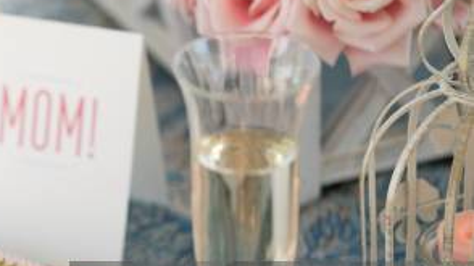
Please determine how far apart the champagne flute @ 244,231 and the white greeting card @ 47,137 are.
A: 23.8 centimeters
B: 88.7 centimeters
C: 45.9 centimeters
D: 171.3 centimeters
A
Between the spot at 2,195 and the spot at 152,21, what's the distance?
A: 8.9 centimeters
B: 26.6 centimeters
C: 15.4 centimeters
B
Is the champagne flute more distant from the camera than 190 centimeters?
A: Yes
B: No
B
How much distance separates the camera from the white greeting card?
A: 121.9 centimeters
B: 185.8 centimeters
A
